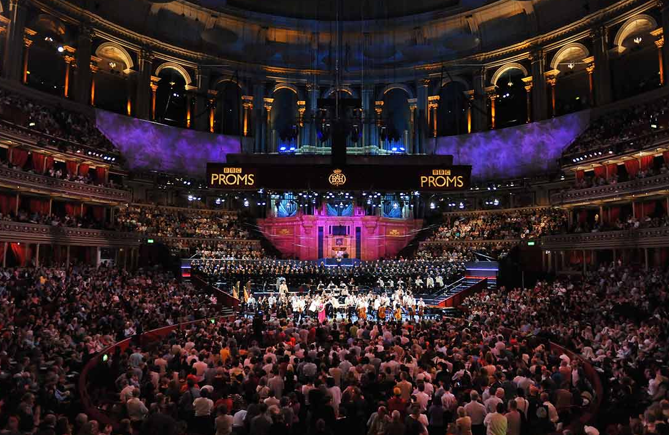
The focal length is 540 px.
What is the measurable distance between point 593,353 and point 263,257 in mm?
27182

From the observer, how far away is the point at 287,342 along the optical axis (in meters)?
17.8

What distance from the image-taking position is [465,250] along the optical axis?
134ft

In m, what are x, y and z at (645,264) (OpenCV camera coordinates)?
(17.31, 2.63, 30.23)

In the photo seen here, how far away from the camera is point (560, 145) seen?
1652 inches

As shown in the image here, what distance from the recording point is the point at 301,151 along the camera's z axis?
4750cm

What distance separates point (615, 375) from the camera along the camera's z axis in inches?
597

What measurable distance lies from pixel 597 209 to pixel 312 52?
87.6 ft

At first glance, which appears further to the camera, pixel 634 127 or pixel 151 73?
pixel 151 73

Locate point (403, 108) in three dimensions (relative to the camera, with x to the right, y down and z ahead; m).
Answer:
(6.41, -10.19, 50.31)

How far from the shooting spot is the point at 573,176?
3949cm

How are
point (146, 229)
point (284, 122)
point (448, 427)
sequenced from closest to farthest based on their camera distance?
point (448, 427)
point (146, 229)
point (284, 122)

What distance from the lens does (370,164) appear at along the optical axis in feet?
103

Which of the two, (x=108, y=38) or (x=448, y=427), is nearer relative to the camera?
(x=448, y=427)

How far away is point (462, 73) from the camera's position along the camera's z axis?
158ft

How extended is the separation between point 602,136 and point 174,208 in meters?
32.6

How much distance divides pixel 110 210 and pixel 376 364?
3181 cm

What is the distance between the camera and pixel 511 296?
98.2 feet

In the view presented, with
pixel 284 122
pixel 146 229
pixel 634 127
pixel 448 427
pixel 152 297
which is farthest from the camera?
pixel 284 122

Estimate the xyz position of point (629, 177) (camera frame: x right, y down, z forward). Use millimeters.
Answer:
(17983, -2434, 33036)

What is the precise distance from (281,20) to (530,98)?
22527 millimetres

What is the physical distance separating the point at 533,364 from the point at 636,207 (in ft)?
80.4
